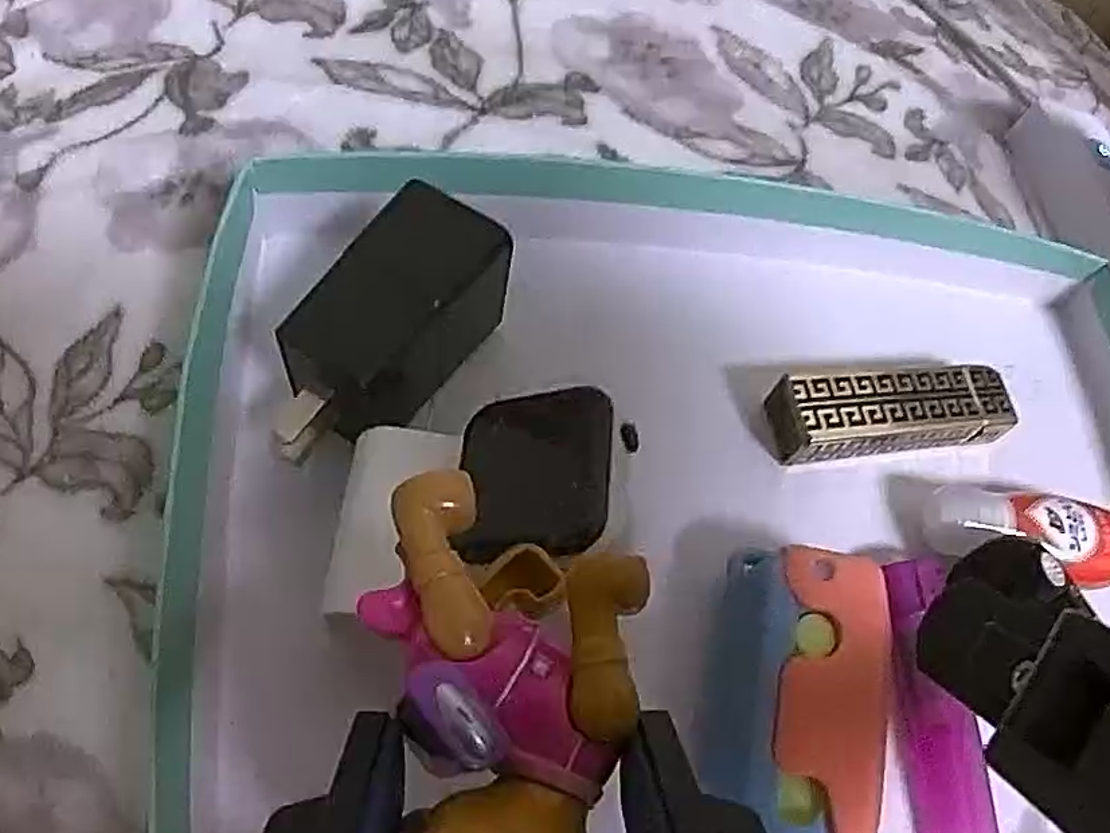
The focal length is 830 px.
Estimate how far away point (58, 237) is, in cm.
21.4
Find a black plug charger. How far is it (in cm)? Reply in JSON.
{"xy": [413, 294], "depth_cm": 17.1}
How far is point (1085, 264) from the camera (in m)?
0.231
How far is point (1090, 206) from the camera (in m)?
0.254
